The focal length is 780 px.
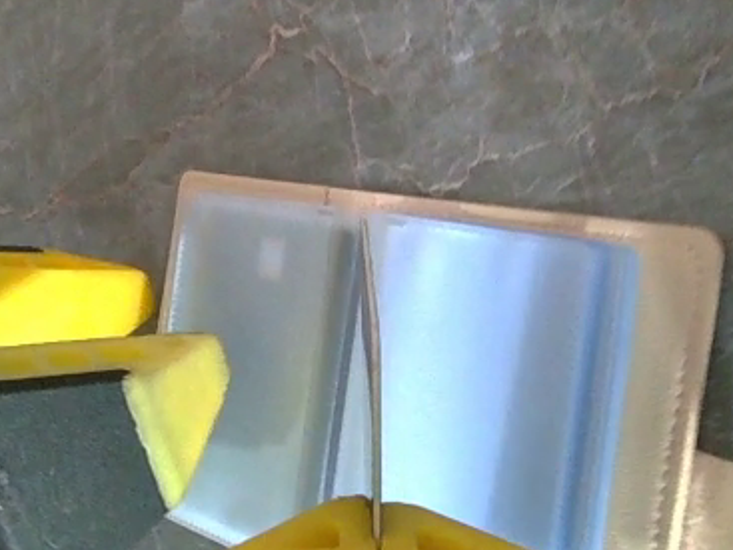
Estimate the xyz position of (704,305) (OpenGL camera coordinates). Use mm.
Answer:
(63, -6, -145)

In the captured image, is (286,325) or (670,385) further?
(286,325)

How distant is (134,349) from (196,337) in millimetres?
17

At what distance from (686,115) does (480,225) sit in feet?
0.158

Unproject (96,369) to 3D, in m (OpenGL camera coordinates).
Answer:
(-0.056, -0.020, -0.165)

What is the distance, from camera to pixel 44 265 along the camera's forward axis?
238 mm

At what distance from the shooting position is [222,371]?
7.83 inches

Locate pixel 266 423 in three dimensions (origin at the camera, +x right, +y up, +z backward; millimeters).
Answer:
(-26, -39, -208)

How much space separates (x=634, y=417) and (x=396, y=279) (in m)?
0.062

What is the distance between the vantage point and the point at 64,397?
158mm

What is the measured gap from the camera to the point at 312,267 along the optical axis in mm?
200

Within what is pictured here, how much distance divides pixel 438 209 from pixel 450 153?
1.4 centimetres

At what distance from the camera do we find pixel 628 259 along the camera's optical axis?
152 millimetres

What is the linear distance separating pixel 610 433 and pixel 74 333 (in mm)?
164

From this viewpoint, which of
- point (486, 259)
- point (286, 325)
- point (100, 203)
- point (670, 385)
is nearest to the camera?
point (670, 385)

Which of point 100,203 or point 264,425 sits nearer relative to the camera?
point 264,425

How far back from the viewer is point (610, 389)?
152mm

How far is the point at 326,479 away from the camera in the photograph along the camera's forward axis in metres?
0.196

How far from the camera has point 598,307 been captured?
0.153m

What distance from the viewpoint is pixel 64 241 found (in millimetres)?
294

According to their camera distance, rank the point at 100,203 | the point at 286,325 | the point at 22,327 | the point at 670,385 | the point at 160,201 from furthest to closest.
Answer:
the point at 100,203, the point at 160,201, the point at 22,327, the point at 286,325, the point at 670,385

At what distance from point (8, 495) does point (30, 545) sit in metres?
0.012
